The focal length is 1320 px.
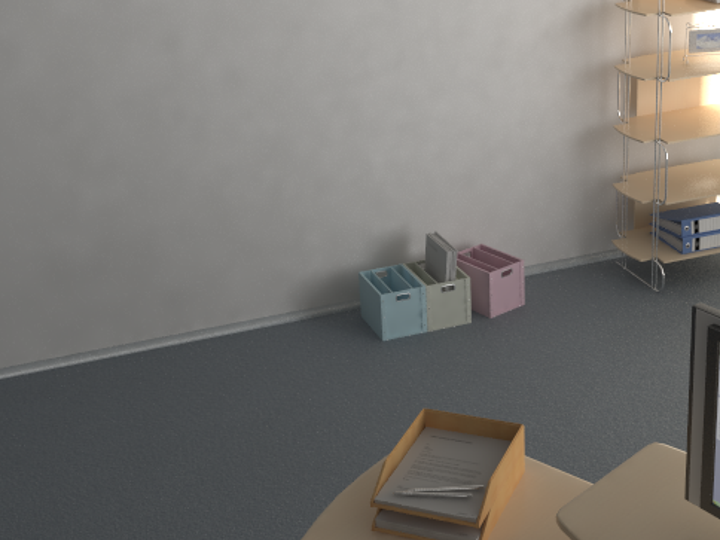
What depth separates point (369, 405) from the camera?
4.63 m

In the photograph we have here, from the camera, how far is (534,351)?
4.95 m

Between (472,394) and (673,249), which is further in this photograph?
(673,249)

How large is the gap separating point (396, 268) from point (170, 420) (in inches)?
46.2

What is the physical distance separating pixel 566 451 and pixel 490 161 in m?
1.48

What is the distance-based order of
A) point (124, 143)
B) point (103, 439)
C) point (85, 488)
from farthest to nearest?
point (124, 143) → point (103, 439) → point (85, 488)

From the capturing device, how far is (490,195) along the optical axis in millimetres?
5415

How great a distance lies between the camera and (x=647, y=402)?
15.0 feet

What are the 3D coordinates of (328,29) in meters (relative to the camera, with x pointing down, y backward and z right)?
(-0.91, -4.92, -0.12)

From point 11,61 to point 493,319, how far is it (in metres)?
2.08

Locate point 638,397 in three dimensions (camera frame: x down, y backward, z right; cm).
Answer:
(44, -459, 95)

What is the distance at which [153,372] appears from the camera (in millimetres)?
4941

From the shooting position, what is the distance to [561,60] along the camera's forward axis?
209 inches

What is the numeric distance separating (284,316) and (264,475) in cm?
113

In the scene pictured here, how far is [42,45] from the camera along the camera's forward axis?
458 cm

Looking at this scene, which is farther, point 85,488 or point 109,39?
point 109,39

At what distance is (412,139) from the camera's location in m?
5.20

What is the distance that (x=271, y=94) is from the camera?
16.2ft

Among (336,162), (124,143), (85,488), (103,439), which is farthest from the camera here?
(336,162)

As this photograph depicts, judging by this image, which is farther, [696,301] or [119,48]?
[696,301]

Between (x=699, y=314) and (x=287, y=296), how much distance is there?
3.18 meters

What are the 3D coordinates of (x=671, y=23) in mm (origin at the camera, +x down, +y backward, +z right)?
(-1007, -5408, 1267)

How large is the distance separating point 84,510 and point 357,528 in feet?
5.50
